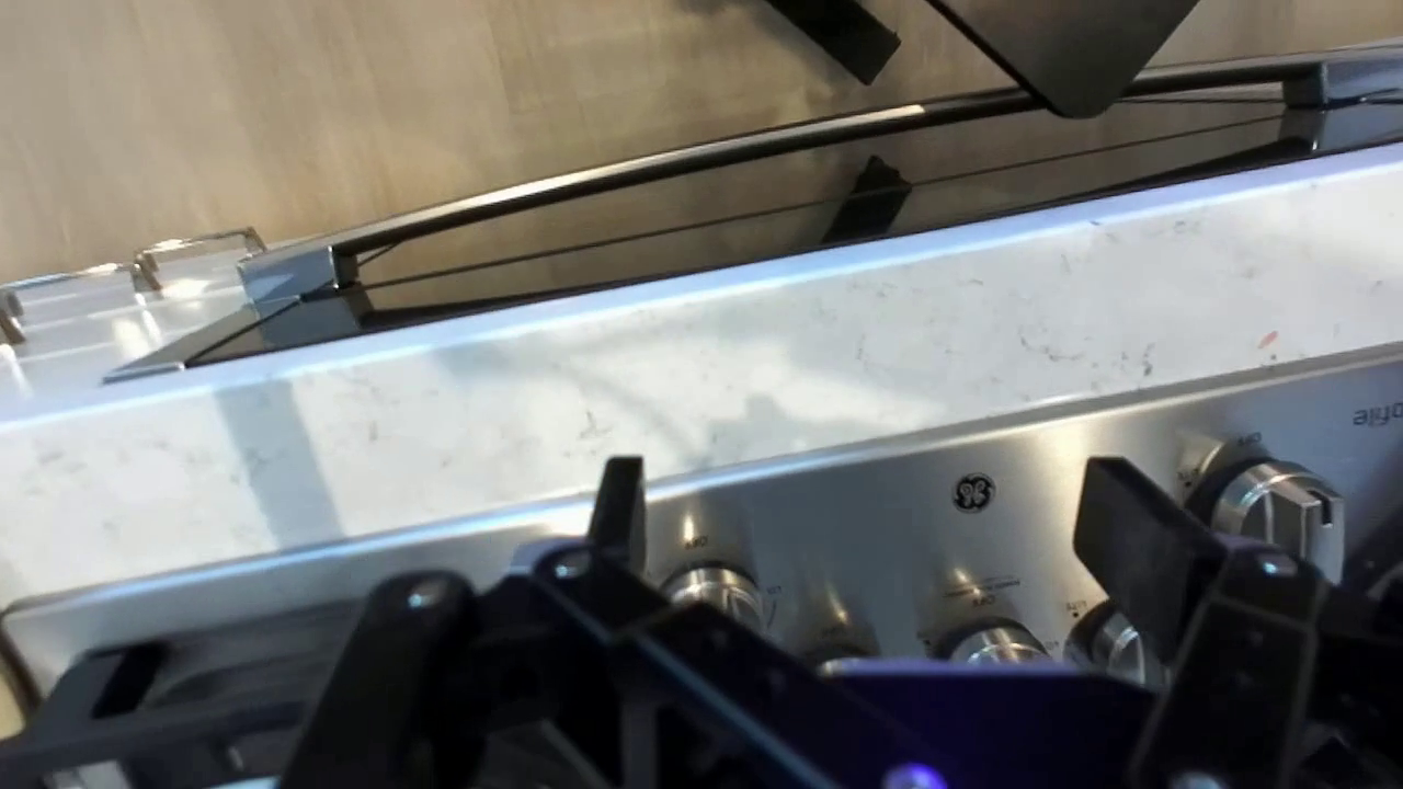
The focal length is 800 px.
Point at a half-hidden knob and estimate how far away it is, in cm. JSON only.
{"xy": [995, 642], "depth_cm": 31.2}
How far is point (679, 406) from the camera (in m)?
0.304
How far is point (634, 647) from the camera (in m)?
0.092
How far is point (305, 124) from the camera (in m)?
1.041
